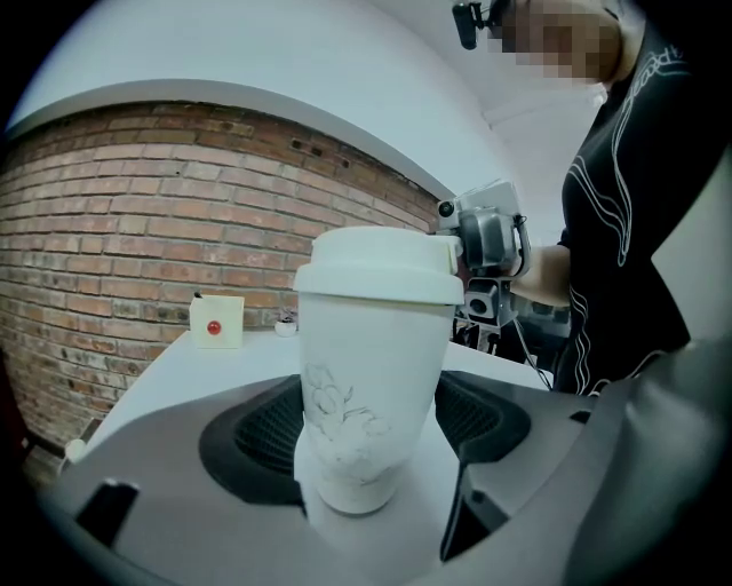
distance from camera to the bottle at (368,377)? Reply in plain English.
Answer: The distance from the camera to the bottle at (368,377) is 5.5 cm.
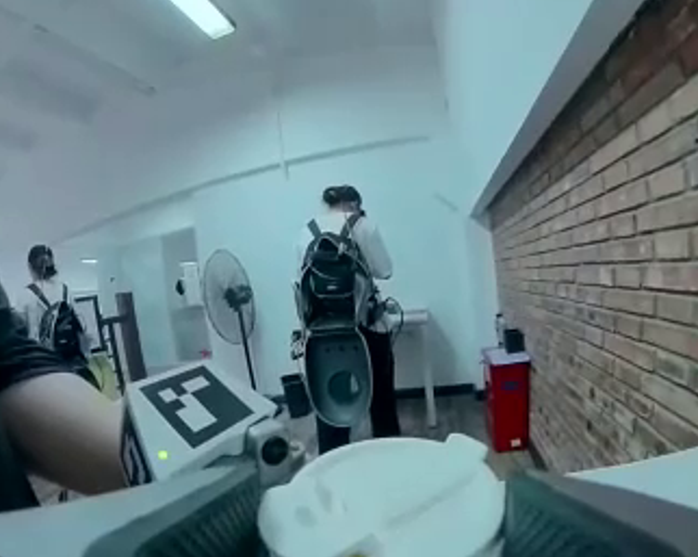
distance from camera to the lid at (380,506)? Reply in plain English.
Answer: The distance from the camera to the lid at (380,506) is 8.0 cm.
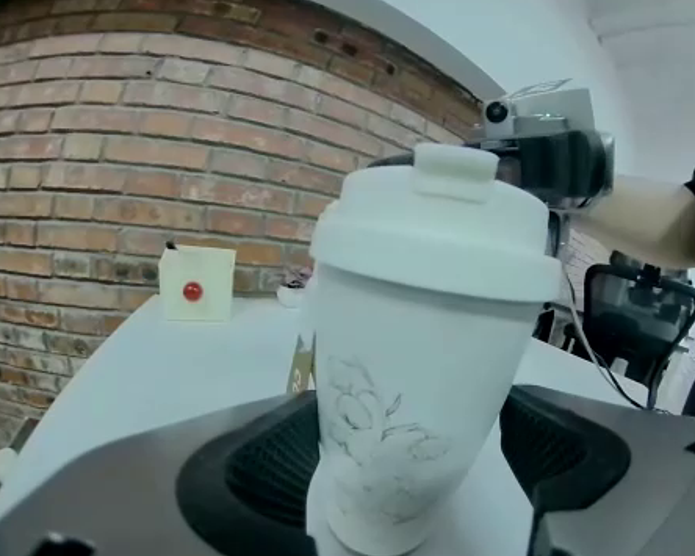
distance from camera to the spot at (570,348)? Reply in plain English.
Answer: The distance from the camera to the spot at (570,348) is 87.8 cm.
